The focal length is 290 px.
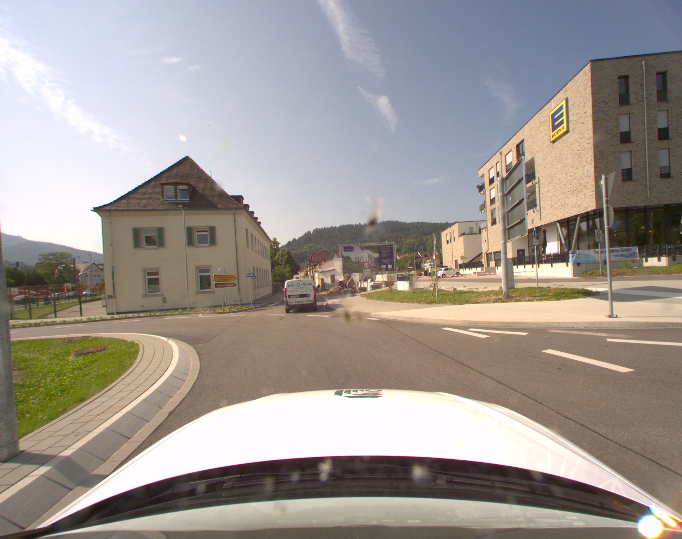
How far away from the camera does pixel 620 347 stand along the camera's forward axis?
5.16 m

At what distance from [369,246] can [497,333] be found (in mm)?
26740

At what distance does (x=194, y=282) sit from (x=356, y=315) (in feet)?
63.5

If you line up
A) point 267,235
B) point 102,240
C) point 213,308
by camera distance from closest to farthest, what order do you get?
point 213,308
point 102,240
point 267,235

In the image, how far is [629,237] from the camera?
971 inches

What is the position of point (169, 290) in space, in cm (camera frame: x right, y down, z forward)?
(-1477, 183, 2587)

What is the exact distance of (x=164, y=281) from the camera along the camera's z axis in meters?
25.8

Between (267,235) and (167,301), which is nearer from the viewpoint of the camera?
(167,301)

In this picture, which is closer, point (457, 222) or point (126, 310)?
point (126, 310)

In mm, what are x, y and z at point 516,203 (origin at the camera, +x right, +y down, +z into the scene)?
(7113, -2644, 11557)

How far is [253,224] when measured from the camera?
32591mm

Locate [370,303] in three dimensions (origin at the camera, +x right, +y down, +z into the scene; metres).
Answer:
(1.56, 1.80, 15.23)

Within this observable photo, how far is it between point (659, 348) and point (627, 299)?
23.1ft

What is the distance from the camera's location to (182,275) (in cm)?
2603

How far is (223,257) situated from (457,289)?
1983 cm

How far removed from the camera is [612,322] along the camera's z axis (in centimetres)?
696

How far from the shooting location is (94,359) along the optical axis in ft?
22.0

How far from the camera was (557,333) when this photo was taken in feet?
21.5

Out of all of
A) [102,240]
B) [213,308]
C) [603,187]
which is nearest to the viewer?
[603,187]

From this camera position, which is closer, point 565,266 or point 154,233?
point 565,266

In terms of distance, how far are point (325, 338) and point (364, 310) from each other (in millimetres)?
5486

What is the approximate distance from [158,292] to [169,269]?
4.35 m

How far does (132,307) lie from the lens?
83.6 feet
